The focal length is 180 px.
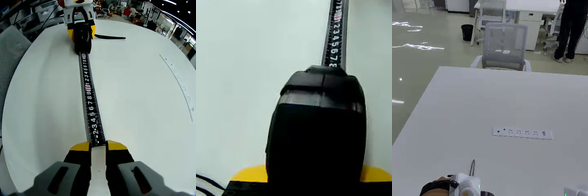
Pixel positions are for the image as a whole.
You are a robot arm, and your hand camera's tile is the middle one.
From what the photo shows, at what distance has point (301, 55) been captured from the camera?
0.19 meters

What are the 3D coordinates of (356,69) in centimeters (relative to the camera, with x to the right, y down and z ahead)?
(6.4, -2.9, 17.4)

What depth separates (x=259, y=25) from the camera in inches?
8.84

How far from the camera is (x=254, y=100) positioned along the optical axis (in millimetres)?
174

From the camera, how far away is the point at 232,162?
0.487 ft

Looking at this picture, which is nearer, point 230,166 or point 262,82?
point 230,166

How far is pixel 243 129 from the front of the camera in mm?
161

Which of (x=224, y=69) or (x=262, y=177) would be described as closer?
(x=262, y=177)

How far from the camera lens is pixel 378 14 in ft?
0.69

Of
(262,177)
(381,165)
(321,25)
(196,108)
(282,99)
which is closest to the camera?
(282,99)

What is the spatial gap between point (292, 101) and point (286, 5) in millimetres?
217

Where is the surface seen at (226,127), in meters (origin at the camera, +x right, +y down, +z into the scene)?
(-0.066, 0.029, 0.165)

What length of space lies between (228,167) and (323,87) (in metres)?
0.12

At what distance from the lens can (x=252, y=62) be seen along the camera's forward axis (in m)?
0.20

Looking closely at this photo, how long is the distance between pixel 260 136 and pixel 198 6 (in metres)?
0.30

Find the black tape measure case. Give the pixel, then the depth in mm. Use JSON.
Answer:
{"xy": [316, 128], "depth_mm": 68}

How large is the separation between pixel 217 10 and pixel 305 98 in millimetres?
281

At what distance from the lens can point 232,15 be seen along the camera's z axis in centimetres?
24.8

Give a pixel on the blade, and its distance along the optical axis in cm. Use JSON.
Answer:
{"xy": [335, 31], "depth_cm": 19.5}
